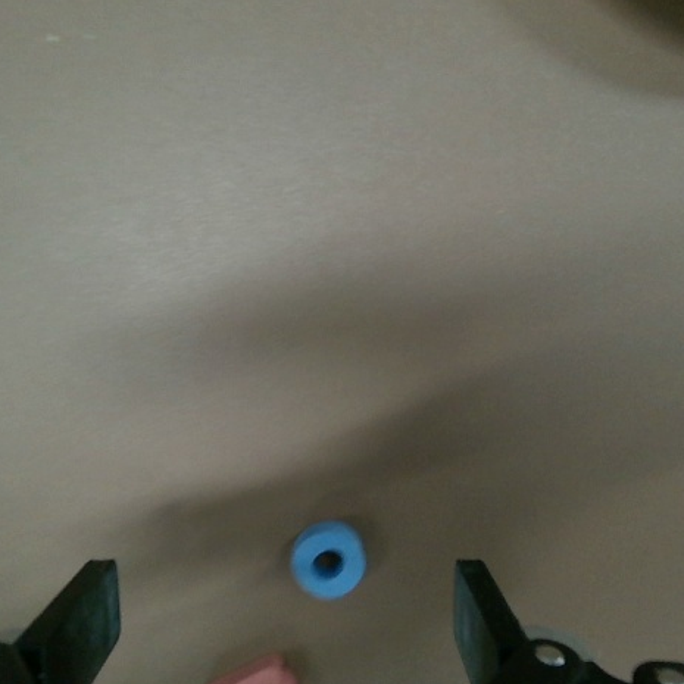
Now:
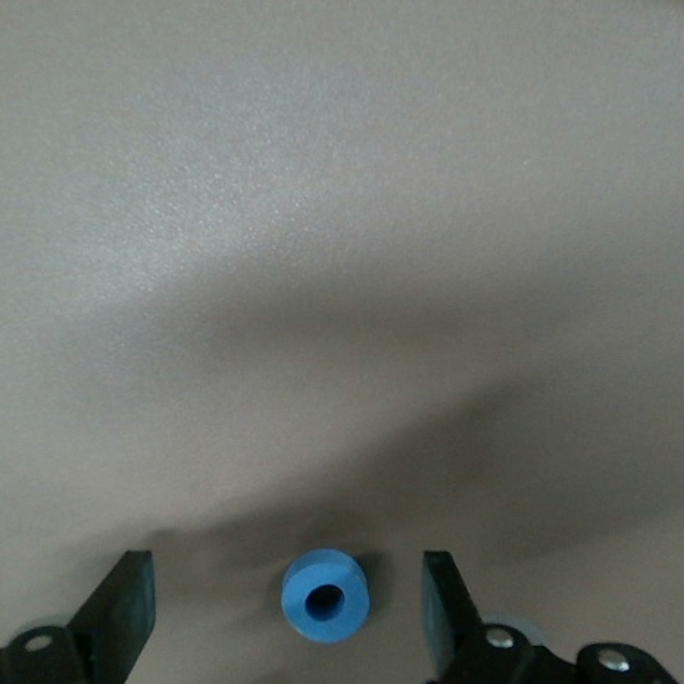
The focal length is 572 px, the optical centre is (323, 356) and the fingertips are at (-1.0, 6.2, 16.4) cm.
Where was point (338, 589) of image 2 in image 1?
[340, 553]
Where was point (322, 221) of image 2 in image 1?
[329, 234]
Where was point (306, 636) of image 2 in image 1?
[311, 593]
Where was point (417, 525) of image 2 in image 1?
[415, 492]
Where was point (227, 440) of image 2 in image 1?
[238, 424]
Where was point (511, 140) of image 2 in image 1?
[502, 161]
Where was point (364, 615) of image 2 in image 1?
[361, 574]
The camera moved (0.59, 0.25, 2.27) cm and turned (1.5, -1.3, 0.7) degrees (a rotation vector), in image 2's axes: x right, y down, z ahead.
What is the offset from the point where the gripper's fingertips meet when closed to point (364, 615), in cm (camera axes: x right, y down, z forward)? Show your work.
Match in image 1: (361, 574)
Lens distortion: small
With the camera's turn undone = (361, 574) rotated by (-1.5, 1.3, -0.7) degrees = (377, 591)
Disparity in y = 591 − 615 = -24 px
Pixels from centre = 591 − 356 = 235 px
Depth = (focal length × move down − pixels from centre × move ahead) / disparity = (572 × 0.25 − 235 × 2.27) / (-24) = (143 − 533.45) / (-24) = -390.45 / (-24) = 16.3 cm
Right of the camera = (x − centre x) × depth / focal length = (364 − 323) × 16.3 / 572 = 1.2 cm
Down from the camera = (y − centre y) × depth / focal length = (615 − 356) × 16.3 / 572 = 7.4 cm
From the fingertips = (right, down, depth) − fingertips = (1.2, 7.4, 16.3) − (-1.0, 6.2, 16.4) = (2.2, 1.2, -0.1) cm
Would closing now pinch that exact spot? maybe
